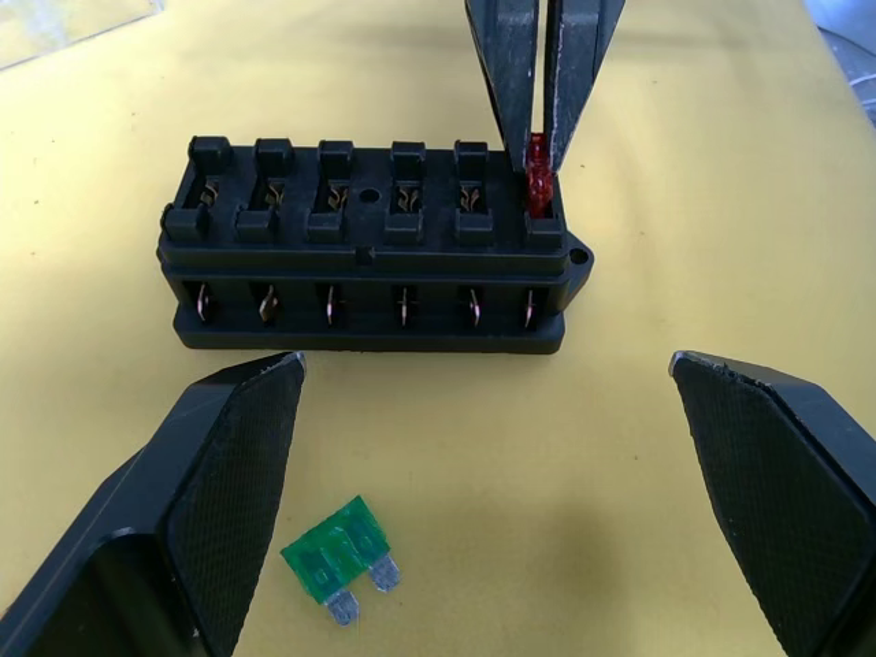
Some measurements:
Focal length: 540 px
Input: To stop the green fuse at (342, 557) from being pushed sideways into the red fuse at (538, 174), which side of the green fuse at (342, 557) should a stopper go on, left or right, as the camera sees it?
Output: right
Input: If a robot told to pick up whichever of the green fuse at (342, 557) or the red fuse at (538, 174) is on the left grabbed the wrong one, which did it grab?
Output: the red fuse
